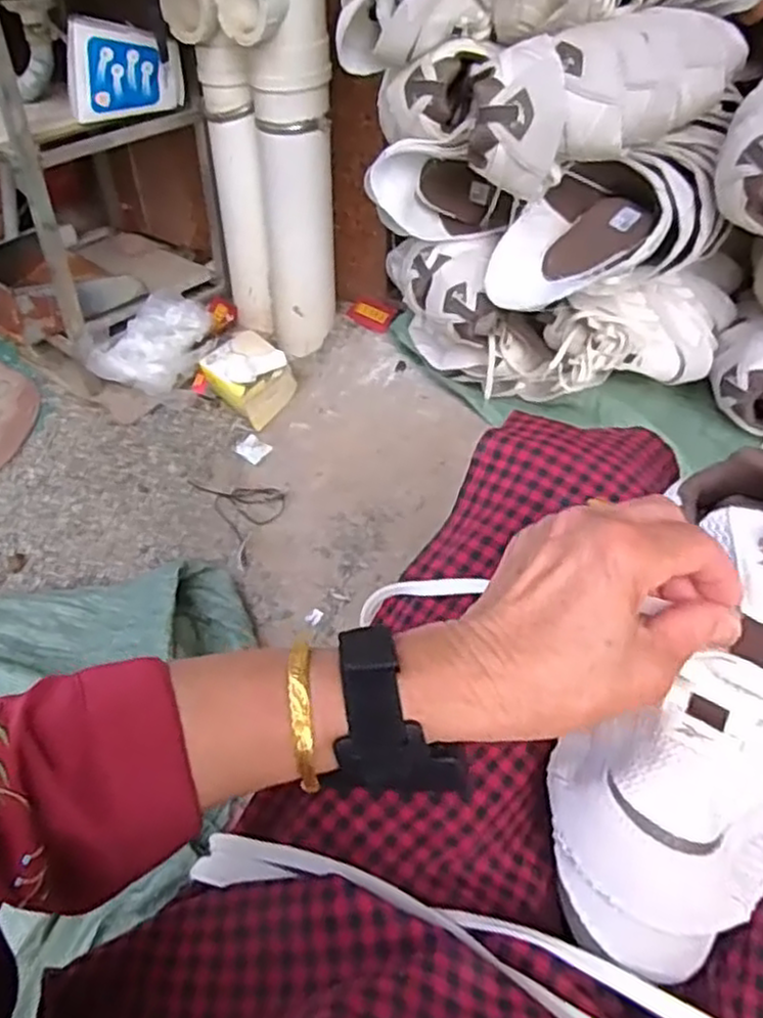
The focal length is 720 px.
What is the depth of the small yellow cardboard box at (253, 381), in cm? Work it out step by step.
Edge pixels: (218, 345), (285, 406)
Physical size ≈ 15.4 cm
Size in the image = √((285 − 218)² + (406 − 345)²) = 91 px
Distance from the camera = focal length × physical size / size in the image = 720 × 15.4 / 91 = 121.8 cm
